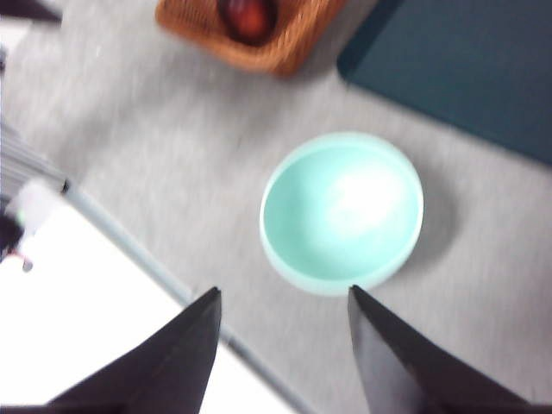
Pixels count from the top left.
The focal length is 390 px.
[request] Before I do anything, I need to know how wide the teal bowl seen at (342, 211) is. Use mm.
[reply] I'd estimate 117 millimeters.
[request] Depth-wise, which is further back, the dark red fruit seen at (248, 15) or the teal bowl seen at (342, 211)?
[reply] The dark red fruit, I'd say.
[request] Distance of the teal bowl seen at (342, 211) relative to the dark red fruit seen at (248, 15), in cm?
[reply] roughly 22.0 centimeters
